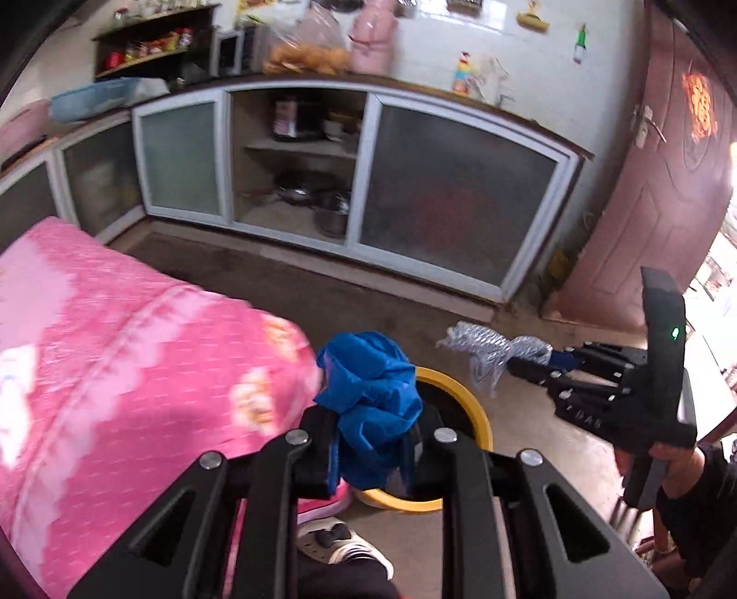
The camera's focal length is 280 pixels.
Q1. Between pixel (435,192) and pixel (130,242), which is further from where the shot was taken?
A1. pixel (130,242)

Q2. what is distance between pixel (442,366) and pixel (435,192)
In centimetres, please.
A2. ~54.1cm

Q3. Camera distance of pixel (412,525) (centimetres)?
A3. ~51.6cm

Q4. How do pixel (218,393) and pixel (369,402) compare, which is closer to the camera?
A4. pixel (369,402)

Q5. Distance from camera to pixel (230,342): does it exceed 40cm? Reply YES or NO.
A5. NO

